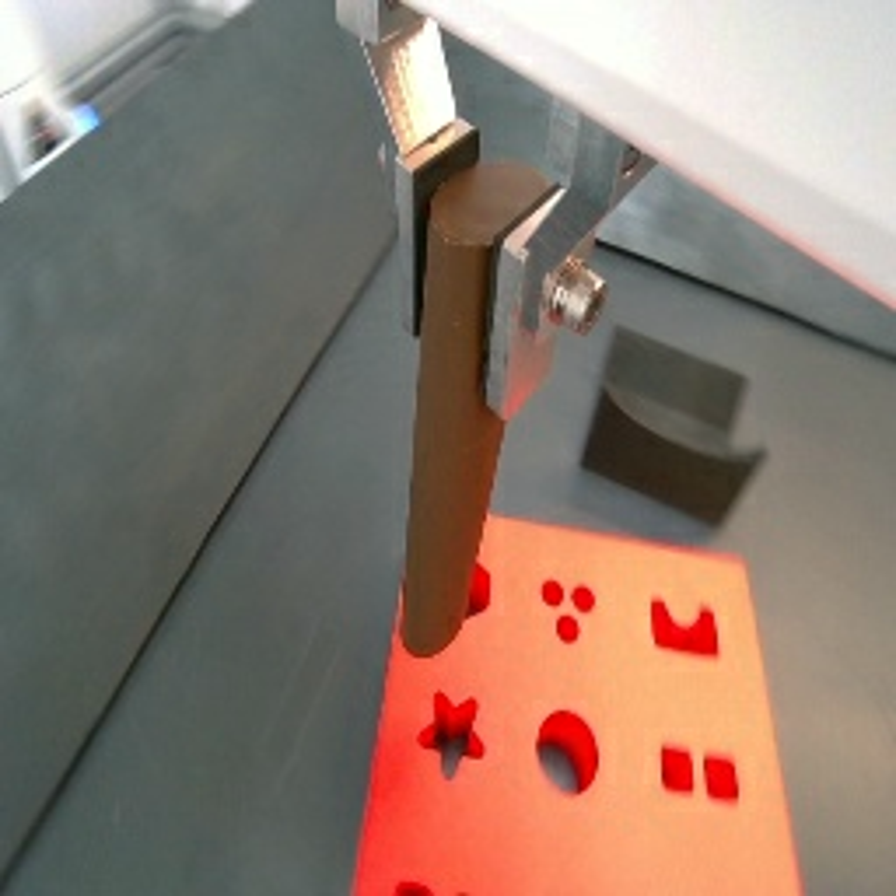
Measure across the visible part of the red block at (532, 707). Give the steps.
True size ≈ 23.0 cm
Edges: (383, 707), (768, 707)
Size in pixels = 768 − 383 = 385 px
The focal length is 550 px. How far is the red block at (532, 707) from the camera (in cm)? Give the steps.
Distance from the camera = focal length × true size / size in pixels = 550 × 23.0 / 385 = 32.9 cm
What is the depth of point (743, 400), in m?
0.510
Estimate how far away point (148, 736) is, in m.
0.354
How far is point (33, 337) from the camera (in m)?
0.344
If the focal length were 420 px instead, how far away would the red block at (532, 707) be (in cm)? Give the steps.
Distance from the camera = focal length × true size / size in pixels = 420 × 23.0 / 385 = 25.1 cm
